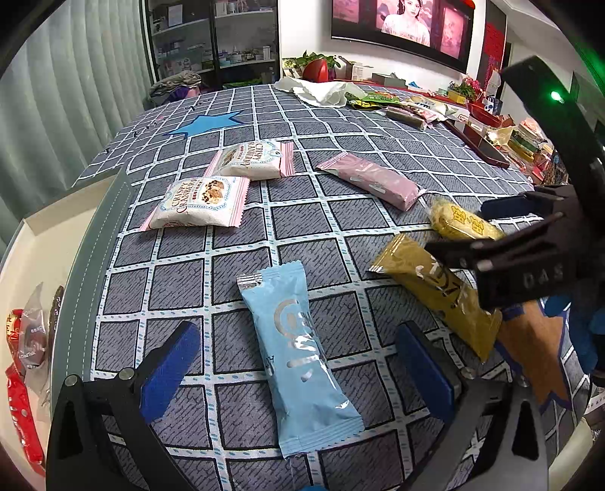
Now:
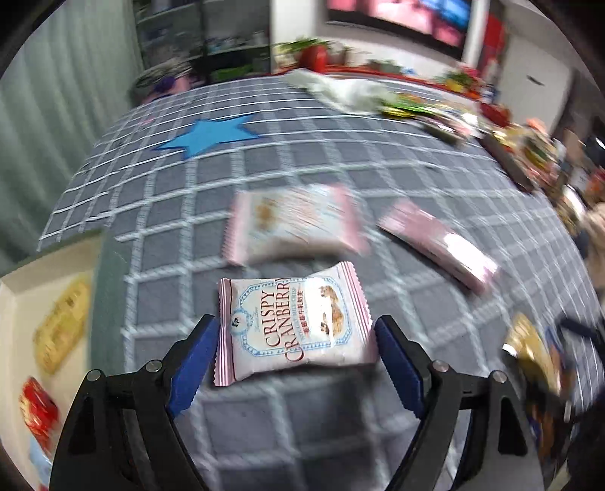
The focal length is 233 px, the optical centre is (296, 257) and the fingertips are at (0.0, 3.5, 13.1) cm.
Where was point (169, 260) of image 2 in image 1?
[163, 192]
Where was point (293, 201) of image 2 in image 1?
[247, 148]
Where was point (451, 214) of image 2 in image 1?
[389, 163]
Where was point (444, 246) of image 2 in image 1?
[367, 173]
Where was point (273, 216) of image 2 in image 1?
[232, 156]
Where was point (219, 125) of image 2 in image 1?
[215, 118]
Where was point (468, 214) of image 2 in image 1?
[410, 165]
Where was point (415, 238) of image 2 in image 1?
[341, 170]
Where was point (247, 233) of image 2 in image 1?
[215, 169]
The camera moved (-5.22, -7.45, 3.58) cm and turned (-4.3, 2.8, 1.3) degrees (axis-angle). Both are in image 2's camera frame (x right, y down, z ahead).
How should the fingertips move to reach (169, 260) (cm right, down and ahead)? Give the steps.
In image 1: (163, 192)
Lens distortion: too large to triangulate
Depth ~ 13.8 cm
Right of the camera ~ -8.4 cm
Down from the camera ~ 0.2 cm
From the fingertips = (right, down, depth) - fingertips = (-8.4, 0.2, 13.8) - (0.0, 3.5, 13.1) = (-8.4, -3.3, 0.7) cm
Is that point where the fingertips would close? no
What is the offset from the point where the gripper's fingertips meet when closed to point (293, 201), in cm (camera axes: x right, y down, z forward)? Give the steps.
In image 1: (247, 148)
Lens distortion: too large to triangulate
Depth ~ 14.1 cm
Right of the camera = (x - centre x) * depth / focal length = (293 - 296) * 14.1 / 233 = -0.2 cm
Down from the camera = (y - centre y) * depth / focal length = (201 - 257) * 14.1 / 233 = -3.4 cm
From the fingertips = (right, down, depth) - fingertips = (-0.2, -3.4, 14.1) - (0.0, 3.5, 13.1) = (-0.2, -6.9, 1.0) cm
Is that point where the fingertips would close? no
